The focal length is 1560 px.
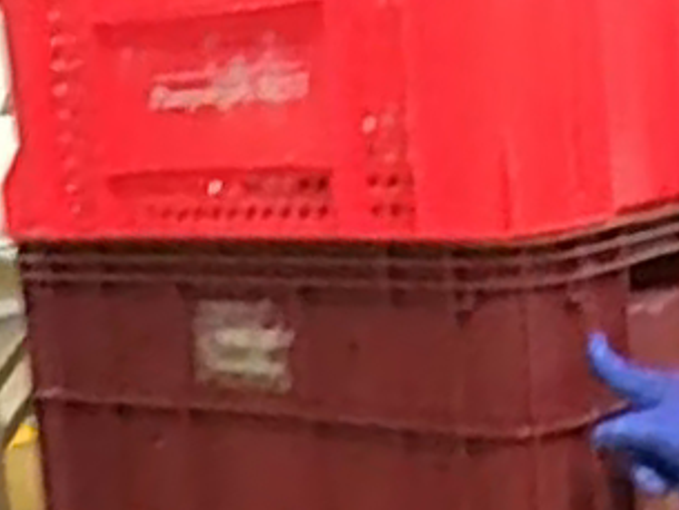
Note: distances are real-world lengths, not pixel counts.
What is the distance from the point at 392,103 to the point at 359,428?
0.225m

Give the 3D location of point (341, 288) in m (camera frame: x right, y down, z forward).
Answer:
(0.002, 0.023, 1.070)

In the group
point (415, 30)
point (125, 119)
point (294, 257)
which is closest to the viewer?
point (415, 30)

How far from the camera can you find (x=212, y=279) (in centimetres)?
114.1

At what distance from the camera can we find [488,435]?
1004 mm

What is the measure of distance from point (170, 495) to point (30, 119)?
328mm

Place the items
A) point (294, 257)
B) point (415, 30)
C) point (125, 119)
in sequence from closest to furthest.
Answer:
1. point (415, 30)
2. point (294, 257)
3. point (125, 119)

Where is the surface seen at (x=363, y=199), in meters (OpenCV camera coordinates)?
(0.016, -0.037, 1.036)

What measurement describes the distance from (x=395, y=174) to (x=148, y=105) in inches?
10.74

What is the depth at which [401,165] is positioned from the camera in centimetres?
101.6

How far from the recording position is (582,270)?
1011mm

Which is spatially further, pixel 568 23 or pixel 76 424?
pixel 76 424

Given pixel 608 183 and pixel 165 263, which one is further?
pixel 165 263

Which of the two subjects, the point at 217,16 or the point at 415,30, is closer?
the point at 415,30

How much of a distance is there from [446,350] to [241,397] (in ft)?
0.648

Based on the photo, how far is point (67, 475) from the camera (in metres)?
1.289

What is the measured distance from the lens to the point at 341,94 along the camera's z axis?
40.88 inches

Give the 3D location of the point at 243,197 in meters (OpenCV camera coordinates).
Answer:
(-0.069, -0.042, 1.127)

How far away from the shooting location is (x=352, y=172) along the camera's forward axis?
3.407ft

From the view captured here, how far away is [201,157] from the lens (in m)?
1.152

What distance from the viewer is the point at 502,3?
97.2 centimetres

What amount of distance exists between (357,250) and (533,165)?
13.7 centimetres

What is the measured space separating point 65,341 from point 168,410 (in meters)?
0.109
